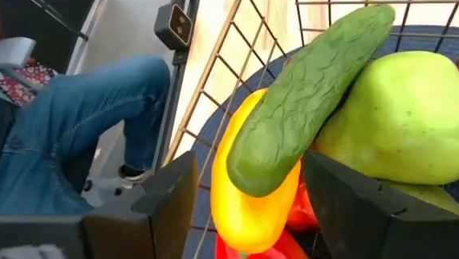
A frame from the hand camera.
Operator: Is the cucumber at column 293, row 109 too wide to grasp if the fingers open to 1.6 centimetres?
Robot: yes
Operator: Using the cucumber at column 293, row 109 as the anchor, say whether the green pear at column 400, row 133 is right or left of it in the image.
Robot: right
